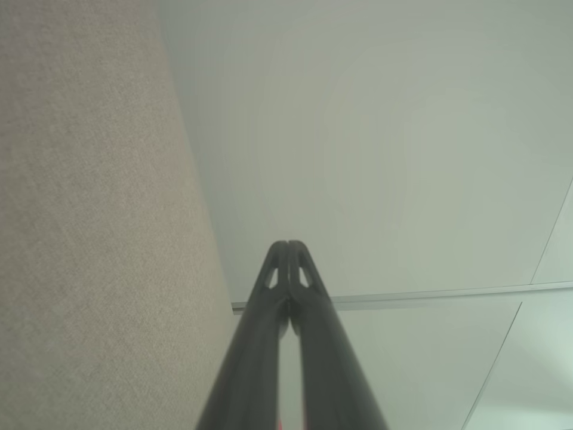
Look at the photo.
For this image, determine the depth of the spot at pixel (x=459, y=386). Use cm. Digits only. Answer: 115.0
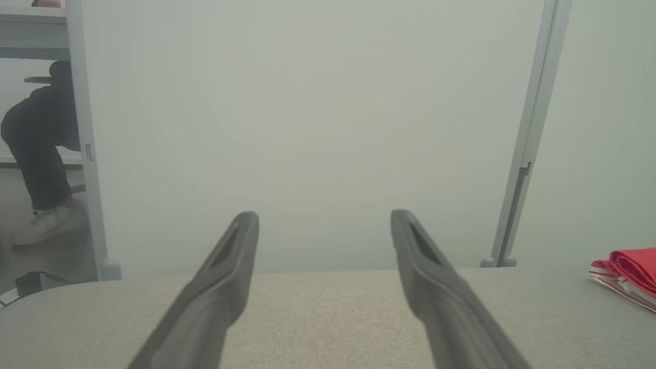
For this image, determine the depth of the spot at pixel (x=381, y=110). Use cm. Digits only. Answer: 79.7
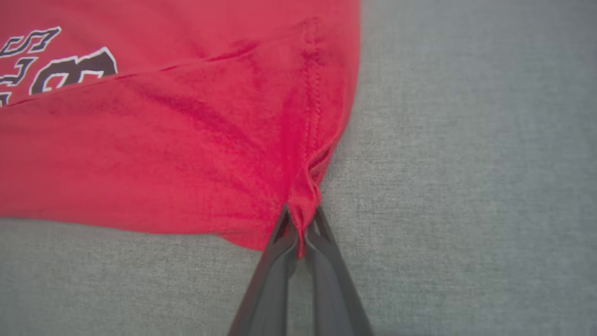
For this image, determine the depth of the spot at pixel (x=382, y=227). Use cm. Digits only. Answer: 10.5
